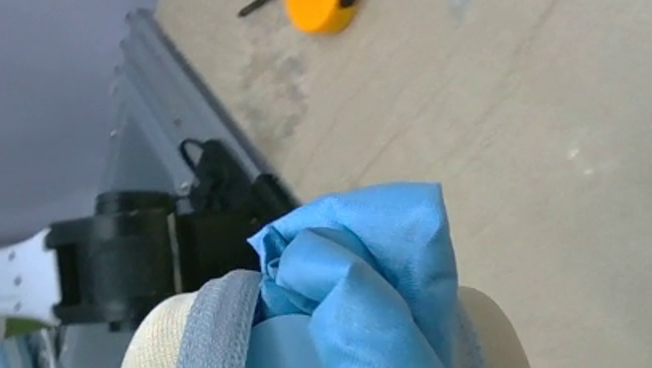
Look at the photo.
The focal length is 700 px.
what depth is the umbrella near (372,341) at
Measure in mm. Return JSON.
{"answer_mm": 76}
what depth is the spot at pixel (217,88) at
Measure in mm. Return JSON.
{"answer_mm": 585}
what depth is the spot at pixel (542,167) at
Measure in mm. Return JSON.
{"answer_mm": 337}
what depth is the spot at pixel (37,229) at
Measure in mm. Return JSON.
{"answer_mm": 796}
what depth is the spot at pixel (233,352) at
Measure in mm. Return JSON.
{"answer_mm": 82}
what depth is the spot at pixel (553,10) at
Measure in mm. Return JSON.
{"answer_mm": 327}
